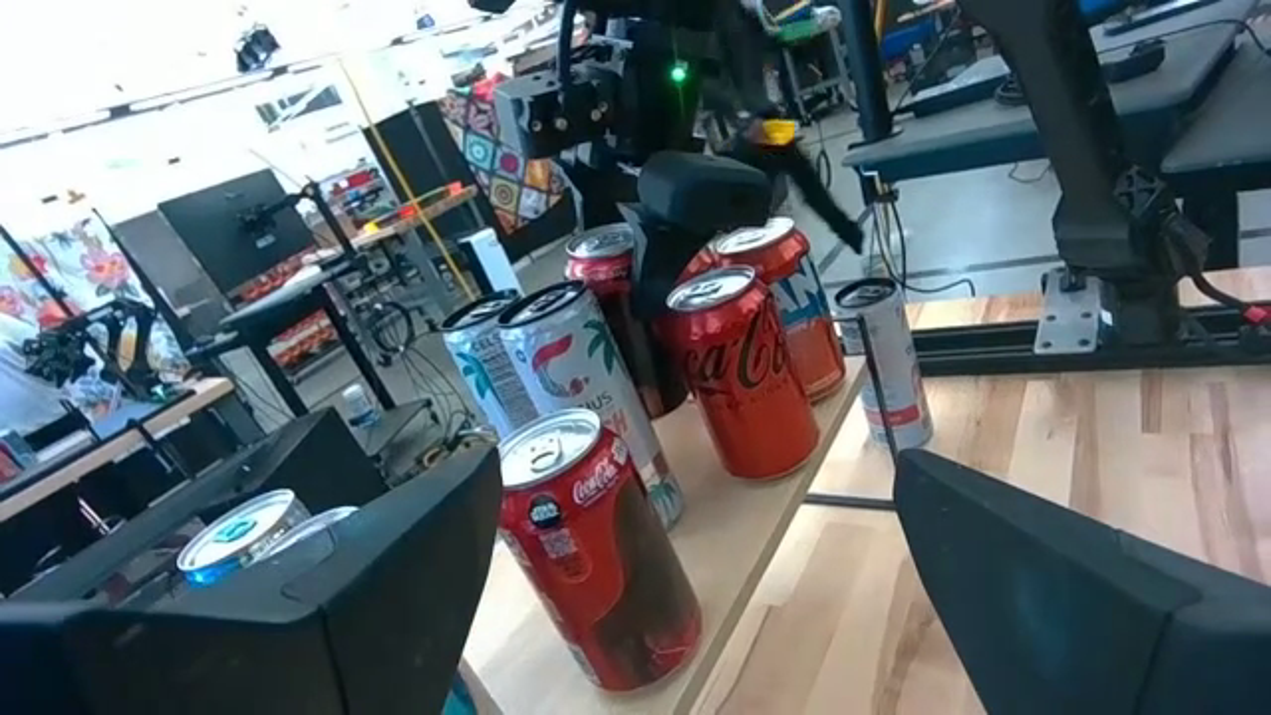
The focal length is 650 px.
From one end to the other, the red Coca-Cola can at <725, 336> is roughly one hundred twenty-eight millimetres.
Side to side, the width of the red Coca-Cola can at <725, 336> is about fifty-nine millimetres.
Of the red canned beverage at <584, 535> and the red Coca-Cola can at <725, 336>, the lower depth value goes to the red canned beverage.
